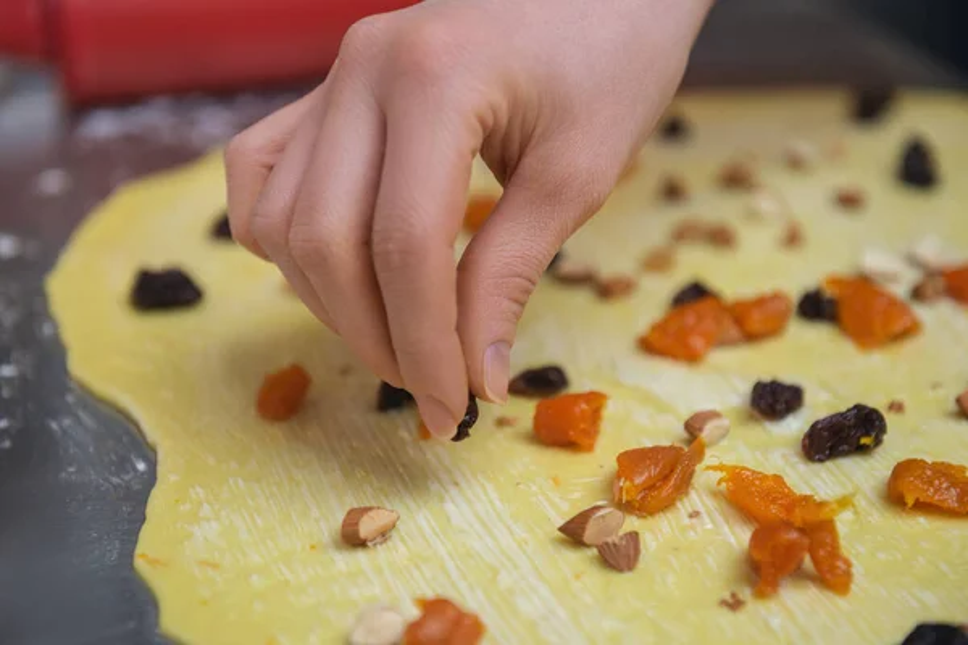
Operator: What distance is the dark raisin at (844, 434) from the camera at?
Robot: 37.9 centimeters
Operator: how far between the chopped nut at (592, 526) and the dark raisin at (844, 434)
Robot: 6.7 centimeters
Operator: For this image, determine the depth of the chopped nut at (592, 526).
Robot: 35.2 centimeters
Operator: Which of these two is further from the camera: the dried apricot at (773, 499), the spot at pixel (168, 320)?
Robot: the spot at pixel (168, 320)
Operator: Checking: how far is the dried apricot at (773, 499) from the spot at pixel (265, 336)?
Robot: 14.5 centimeters
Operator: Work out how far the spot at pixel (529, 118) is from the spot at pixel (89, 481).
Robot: 13.2 centimeters
